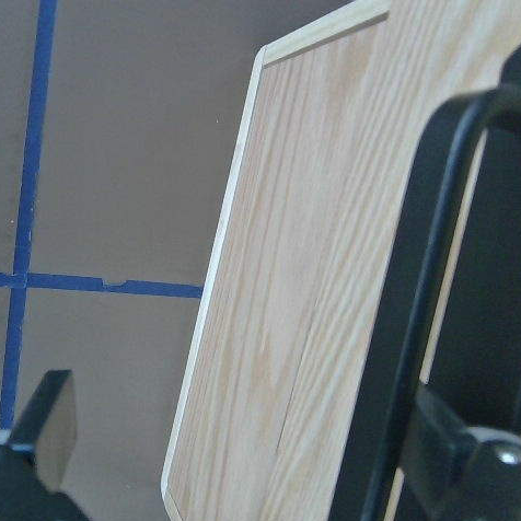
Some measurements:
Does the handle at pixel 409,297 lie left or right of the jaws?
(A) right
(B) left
A
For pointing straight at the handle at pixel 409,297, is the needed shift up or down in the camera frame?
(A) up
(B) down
A
